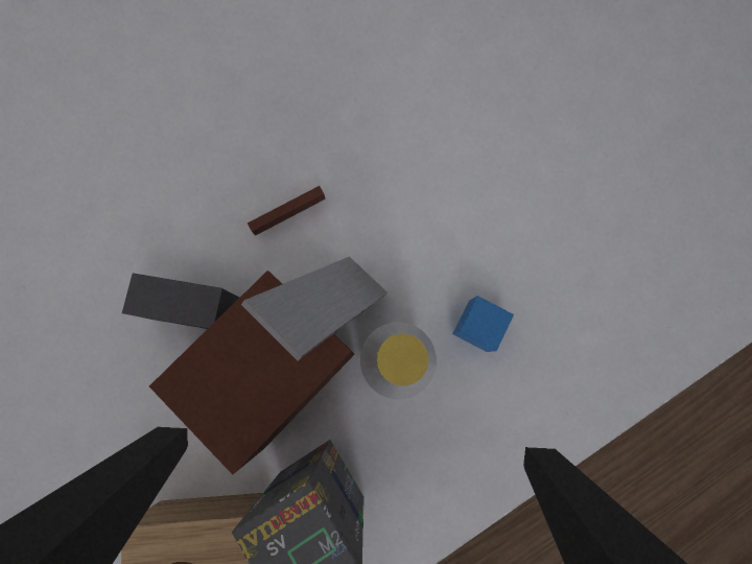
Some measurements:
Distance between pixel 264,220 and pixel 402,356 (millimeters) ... 204
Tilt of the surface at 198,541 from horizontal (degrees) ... 0
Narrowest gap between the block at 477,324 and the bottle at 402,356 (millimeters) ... 33
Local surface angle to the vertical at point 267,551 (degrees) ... 90
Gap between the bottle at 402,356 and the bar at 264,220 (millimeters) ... 131
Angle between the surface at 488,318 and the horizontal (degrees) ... 0
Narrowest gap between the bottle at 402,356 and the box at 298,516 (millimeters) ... 57
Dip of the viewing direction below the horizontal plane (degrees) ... 80
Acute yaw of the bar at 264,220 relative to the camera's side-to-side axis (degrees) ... 29
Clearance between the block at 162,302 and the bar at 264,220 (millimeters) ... 57
